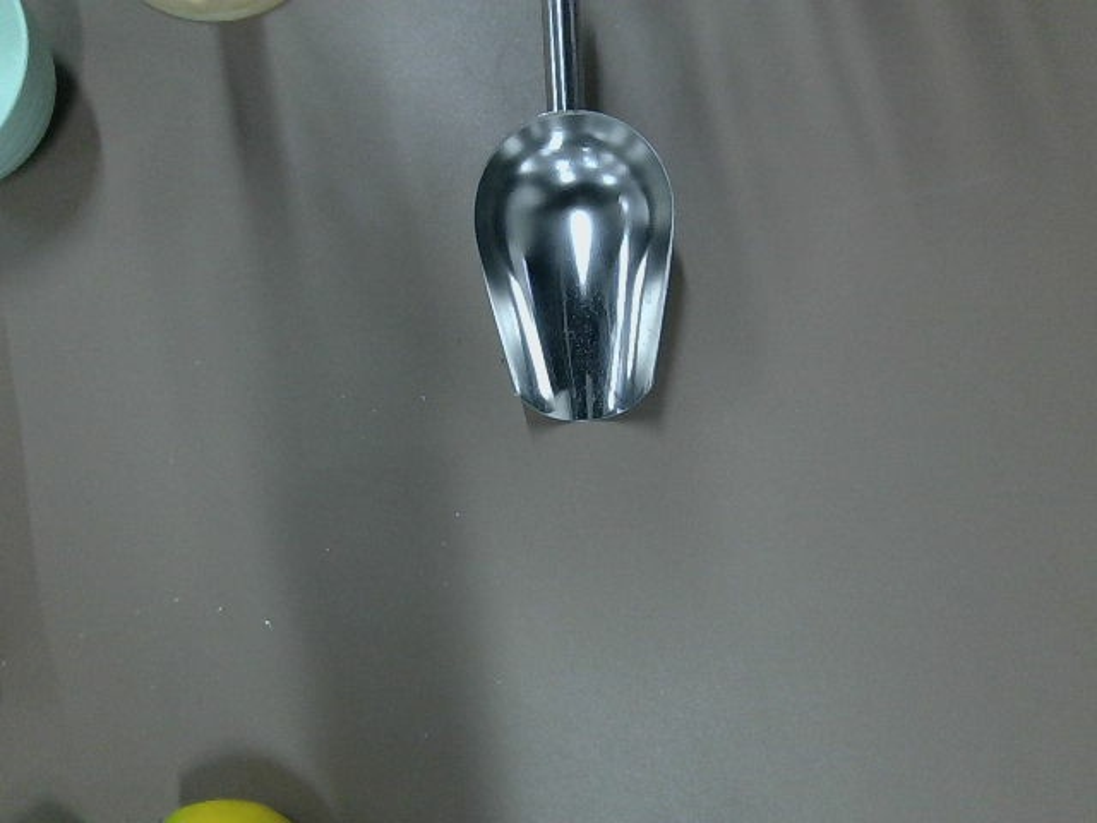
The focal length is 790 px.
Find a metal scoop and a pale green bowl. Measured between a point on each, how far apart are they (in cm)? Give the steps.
Metal scoop: at (573, 196), depth ≈ 37.9 cm
Pale green bowl: at (28, 84), depth ≈ 39.8 cm
Difference across the image ≈ 28.2 cm
Depth difference = 39.8 - 37.9 = 1.9 cm
Total distance = √(difference across the image² + depth difference²) = √(28.2² + 1.9²) = 28.3 cm
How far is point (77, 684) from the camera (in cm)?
41.6
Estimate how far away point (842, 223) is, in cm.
40.9
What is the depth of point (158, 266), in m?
0.43
